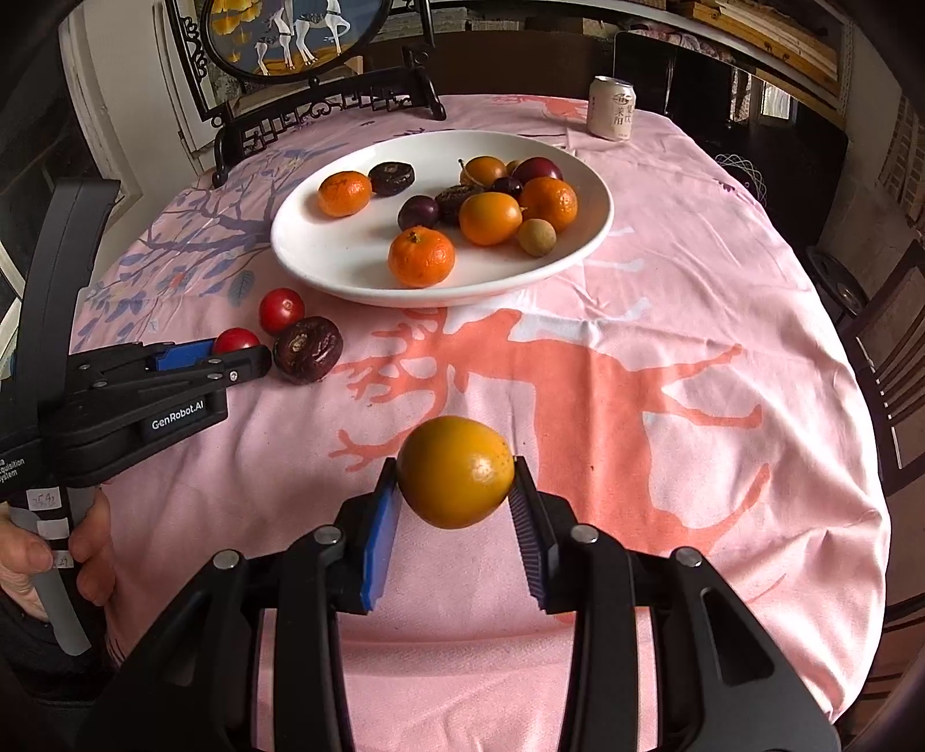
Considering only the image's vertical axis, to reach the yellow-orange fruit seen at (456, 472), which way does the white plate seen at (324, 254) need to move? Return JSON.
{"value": "down"}

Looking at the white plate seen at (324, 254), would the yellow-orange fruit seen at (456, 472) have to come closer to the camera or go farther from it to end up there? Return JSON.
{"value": "farther"}

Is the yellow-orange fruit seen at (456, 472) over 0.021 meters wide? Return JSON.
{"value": true}

